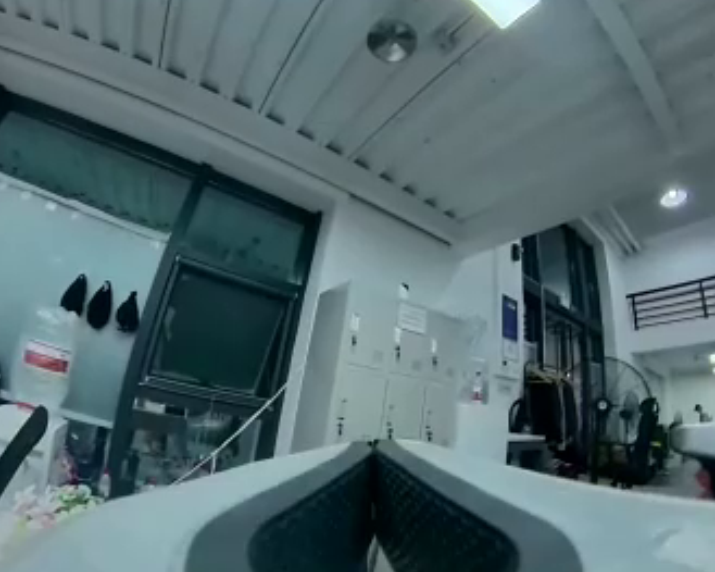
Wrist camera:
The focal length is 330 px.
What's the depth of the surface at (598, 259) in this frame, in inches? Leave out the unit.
233.4
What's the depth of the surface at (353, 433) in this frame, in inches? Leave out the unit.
62.5
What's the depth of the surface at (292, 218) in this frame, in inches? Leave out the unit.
101.4
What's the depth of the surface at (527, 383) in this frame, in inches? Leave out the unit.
124.6
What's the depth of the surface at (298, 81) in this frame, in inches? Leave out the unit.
70.6
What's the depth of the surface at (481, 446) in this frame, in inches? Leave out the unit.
77.7
